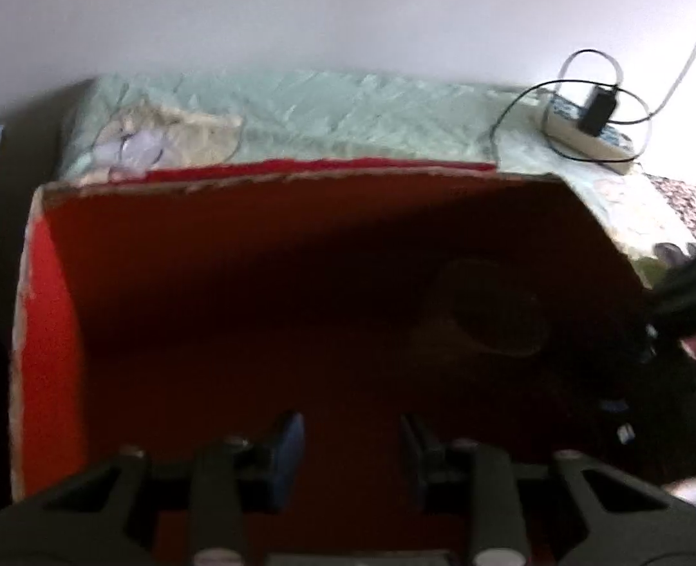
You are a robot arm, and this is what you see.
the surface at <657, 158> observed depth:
949 mm
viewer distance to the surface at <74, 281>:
217 mm
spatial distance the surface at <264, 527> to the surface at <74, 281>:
161 mm
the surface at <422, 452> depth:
104 mm
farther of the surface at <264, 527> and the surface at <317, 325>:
the surface at <317, 325>
